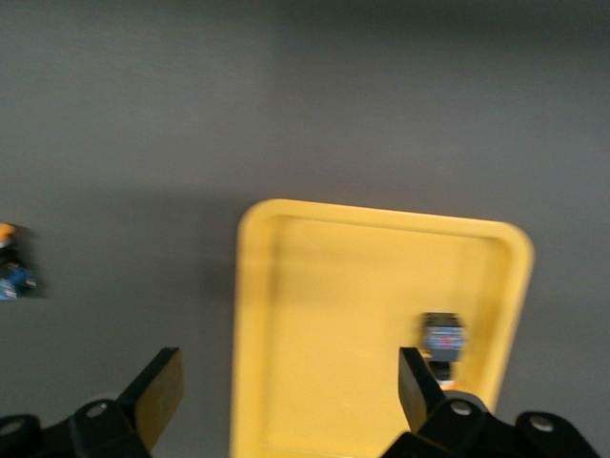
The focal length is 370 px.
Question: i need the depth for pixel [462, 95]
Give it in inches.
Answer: 12.9 inches

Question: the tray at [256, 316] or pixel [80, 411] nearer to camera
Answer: pixel [80, 411]

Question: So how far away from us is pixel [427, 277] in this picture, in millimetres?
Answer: 372 millimetres

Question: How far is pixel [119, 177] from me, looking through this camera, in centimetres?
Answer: 37.5 centimetres

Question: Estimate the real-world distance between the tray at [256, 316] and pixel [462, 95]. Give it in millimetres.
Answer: 288 millimetres

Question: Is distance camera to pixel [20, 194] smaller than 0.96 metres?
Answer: yes

